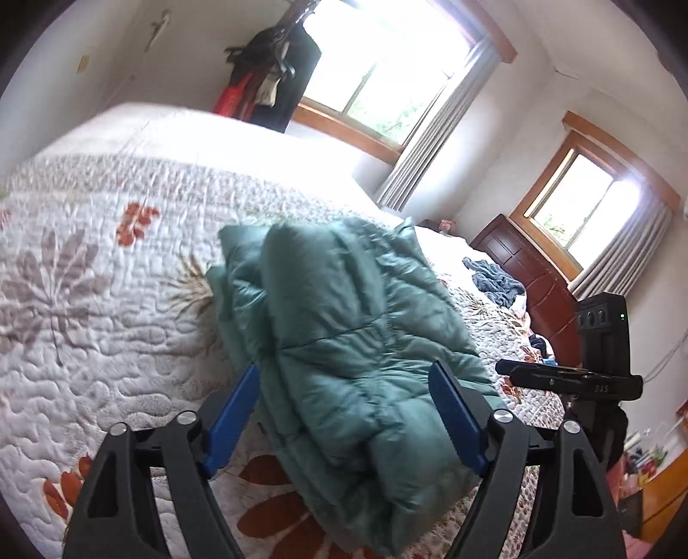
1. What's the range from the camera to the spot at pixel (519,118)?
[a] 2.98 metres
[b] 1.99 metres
[b]
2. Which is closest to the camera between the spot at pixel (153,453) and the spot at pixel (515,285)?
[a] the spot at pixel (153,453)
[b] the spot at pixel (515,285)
[a]
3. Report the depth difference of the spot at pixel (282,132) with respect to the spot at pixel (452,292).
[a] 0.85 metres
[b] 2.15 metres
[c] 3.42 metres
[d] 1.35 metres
[a]
